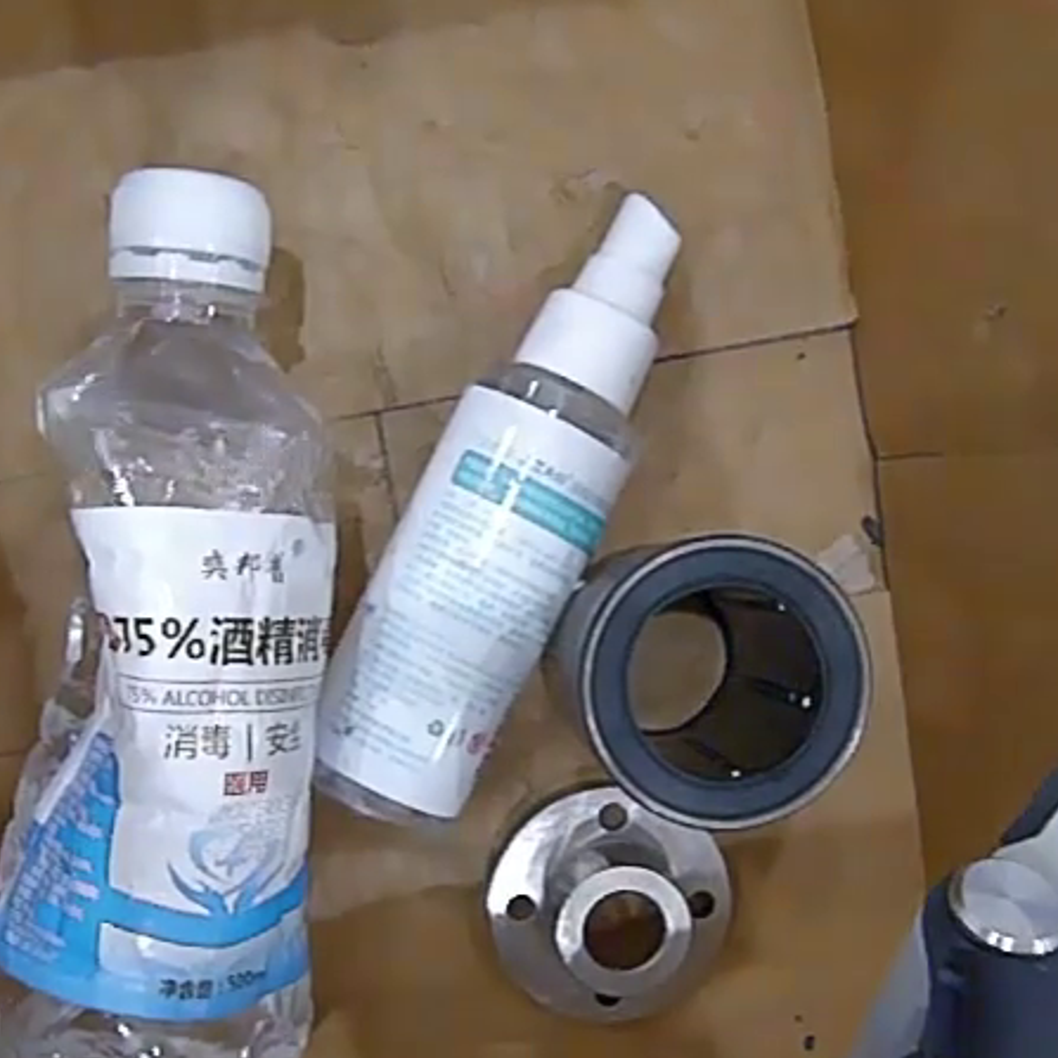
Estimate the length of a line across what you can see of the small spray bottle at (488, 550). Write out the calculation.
True span: about 14.2 cm
Edge pixels: (355, 807), (664, 211)
Span in the image = sqrt((664 - 355)^2 + (807 - 211)^2) = 671 px
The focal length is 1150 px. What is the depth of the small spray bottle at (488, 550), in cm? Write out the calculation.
Distance from the camera = focal length * true span / span in the image = 1150 * 14.2 / 671 = 24.3 cm
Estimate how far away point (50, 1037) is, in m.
0.209
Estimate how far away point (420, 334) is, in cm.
26.6
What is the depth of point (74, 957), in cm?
20.4
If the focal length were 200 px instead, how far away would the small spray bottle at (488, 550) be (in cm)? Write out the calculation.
Distance from the camera = focal length * true span / span in the image = 200 * 14.2 / 671 = 4.2 cm
